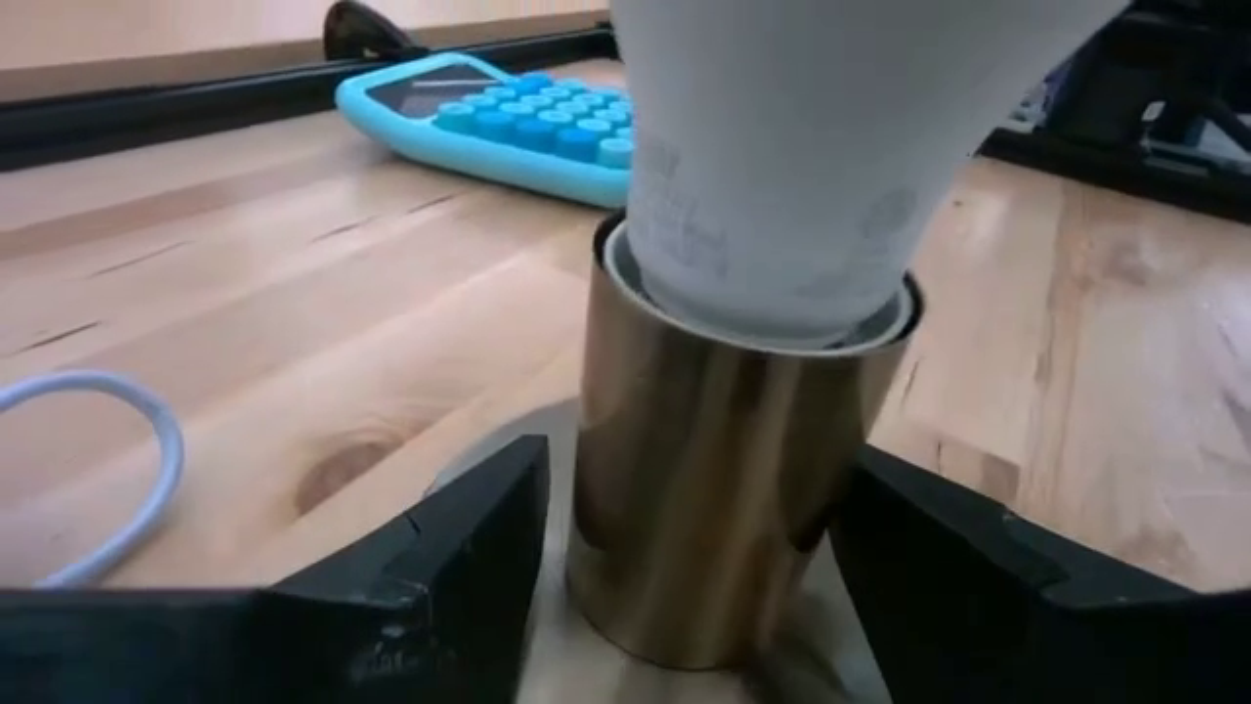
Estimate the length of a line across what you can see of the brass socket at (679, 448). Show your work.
Real span ~ 3.8 cm
Edge pixels: (581, 427), (845, 484)
Span in the image = sqrt((845 - 581)**2 + (484 - 427)**2) = 270 px
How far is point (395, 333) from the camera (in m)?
0.186
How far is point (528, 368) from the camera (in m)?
0.180
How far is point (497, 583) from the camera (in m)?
0.076
